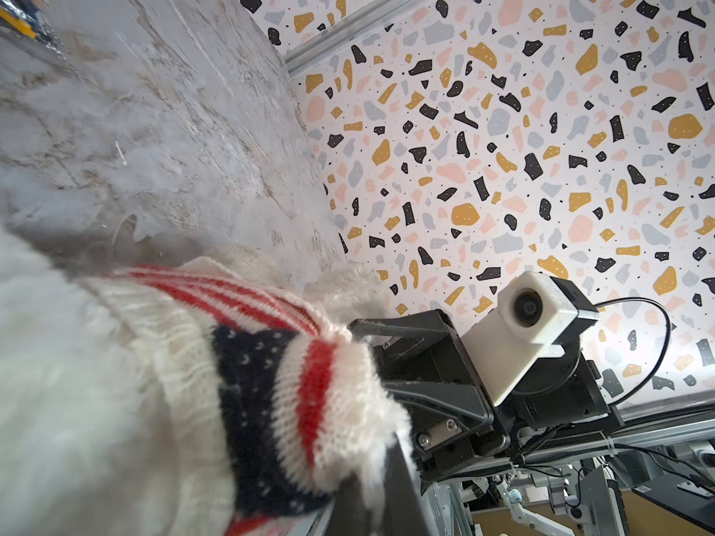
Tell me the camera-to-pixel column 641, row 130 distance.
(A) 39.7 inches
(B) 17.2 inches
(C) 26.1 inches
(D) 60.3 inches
C
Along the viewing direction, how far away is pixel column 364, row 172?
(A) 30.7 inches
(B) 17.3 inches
A
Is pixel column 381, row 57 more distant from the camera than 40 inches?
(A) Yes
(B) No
B
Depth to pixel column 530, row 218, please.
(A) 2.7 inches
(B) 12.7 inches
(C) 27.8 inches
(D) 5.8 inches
C
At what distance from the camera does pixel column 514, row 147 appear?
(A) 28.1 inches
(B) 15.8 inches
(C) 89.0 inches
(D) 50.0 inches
A
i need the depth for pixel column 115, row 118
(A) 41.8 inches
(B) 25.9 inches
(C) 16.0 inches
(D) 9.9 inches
D
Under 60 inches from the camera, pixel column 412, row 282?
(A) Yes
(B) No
A
